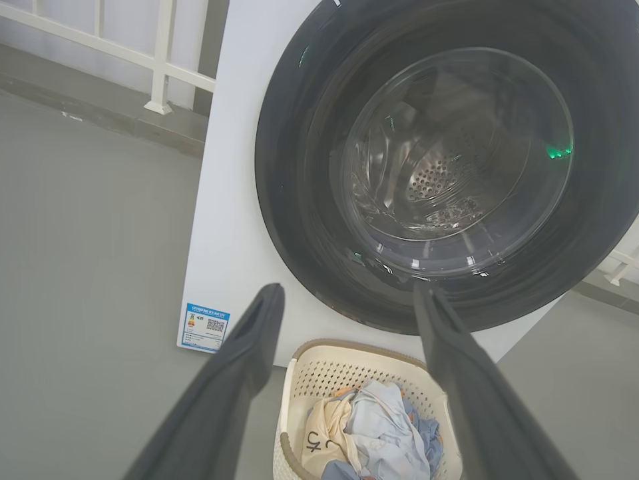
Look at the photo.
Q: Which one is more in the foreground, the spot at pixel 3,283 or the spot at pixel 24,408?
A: The spot at pixel 24,408 is in front.
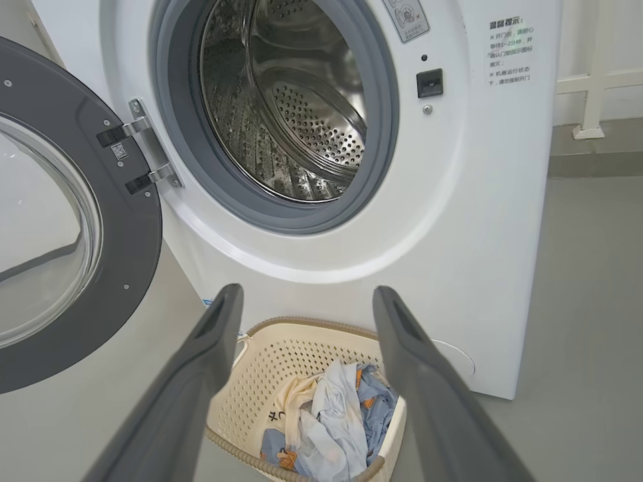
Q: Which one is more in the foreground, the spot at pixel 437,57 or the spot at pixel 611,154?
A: The spot at pixel 437,57 is in front.
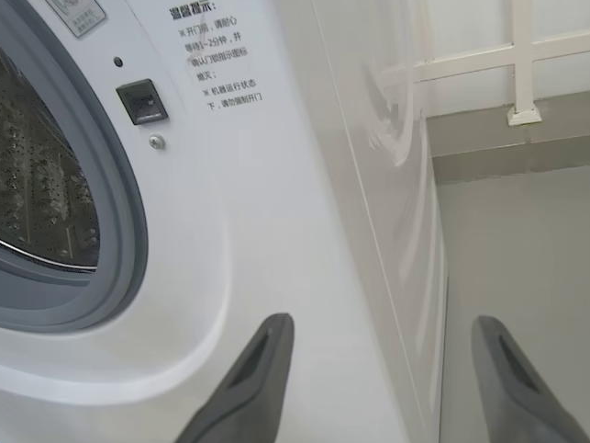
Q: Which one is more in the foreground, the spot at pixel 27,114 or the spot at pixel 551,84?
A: The spot at pixel 27,114 is in front.
